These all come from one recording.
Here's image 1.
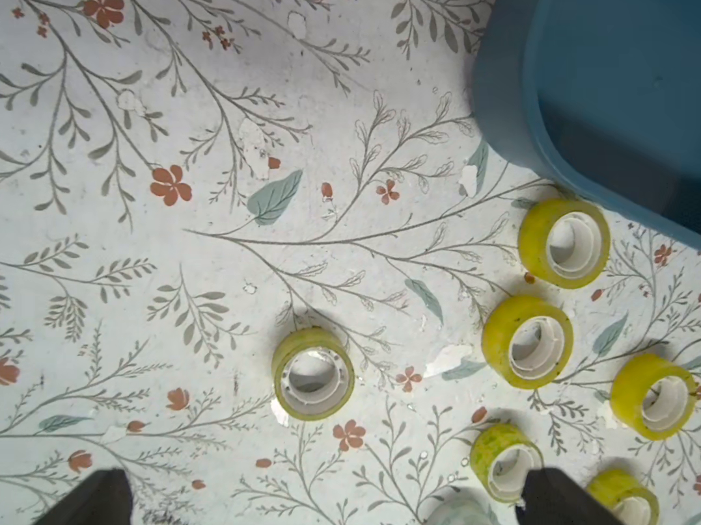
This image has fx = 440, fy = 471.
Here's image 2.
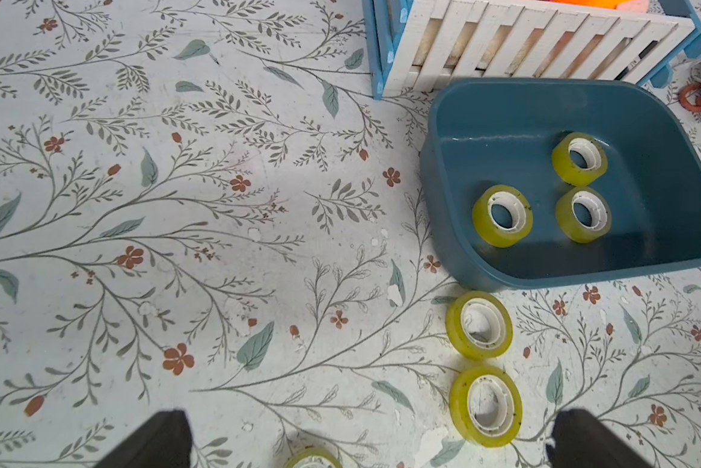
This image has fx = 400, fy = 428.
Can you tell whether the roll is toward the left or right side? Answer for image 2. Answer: Right.
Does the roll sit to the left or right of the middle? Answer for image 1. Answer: Right.
